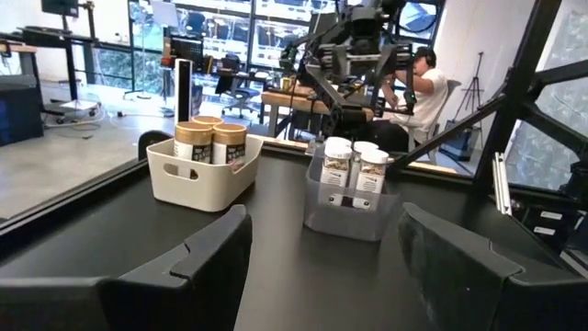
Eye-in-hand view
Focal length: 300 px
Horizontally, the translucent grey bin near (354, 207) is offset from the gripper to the right.
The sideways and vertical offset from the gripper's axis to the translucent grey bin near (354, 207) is 0.072 meters to the right and 0.145 meters down.
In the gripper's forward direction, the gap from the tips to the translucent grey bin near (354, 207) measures 0.290 meters.
